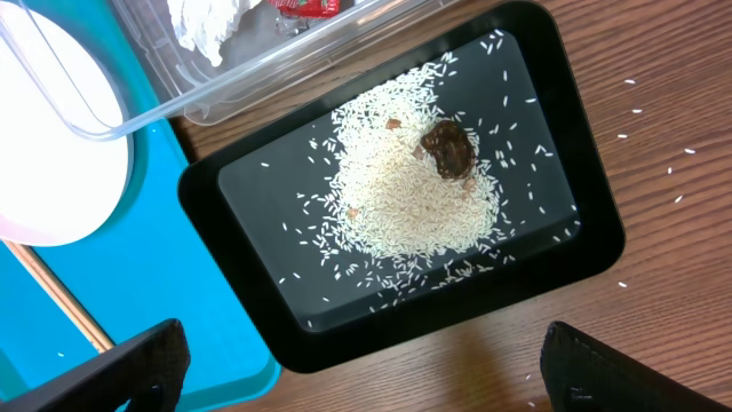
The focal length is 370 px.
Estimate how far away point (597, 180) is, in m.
0.245
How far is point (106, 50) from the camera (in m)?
0.275
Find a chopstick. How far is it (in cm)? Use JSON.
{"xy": [26, 256], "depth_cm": 33.2}
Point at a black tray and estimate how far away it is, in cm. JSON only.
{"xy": [318, 332], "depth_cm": 33.0}
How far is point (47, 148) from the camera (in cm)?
30.3
